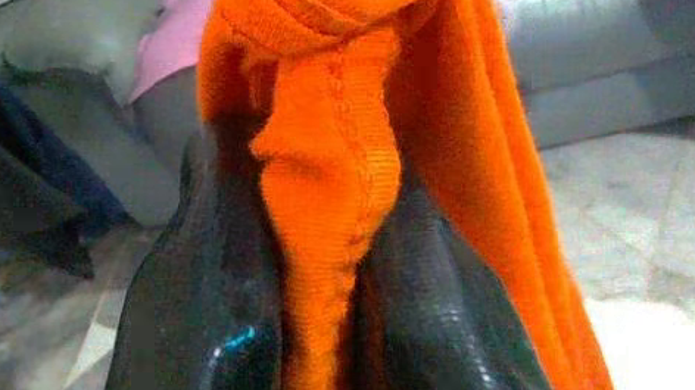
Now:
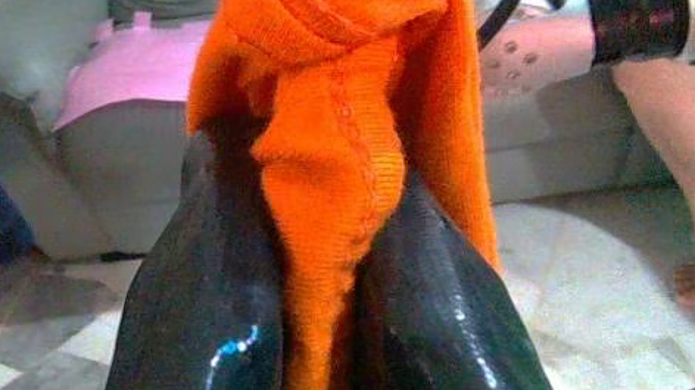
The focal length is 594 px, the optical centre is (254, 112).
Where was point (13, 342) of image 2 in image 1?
[117, 307]
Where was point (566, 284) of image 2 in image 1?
[689, 216]
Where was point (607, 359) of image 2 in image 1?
out of view
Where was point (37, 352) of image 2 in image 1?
hidden
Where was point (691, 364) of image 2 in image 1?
out of view
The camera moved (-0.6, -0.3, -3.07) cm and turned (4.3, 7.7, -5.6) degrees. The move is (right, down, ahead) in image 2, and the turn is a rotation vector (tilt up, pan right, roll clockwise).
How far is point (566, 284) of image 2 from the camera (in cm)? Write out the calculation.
Same point in image 1: (689, 216)
Lens distortion: small
Without the rotation = (689, 216) rotated by (-4.3, -7.7, 5.6) degrees = (570, 288)
Shift in x = 570 − 566 = 4 px, too small to triangulate
Estimated depth ≈ 112.2 cm
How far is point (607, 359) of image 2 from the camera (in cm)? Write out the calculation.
Same point in image 1: out of view, so can't triangulate
Estimated depth ≈ 100.1 cm
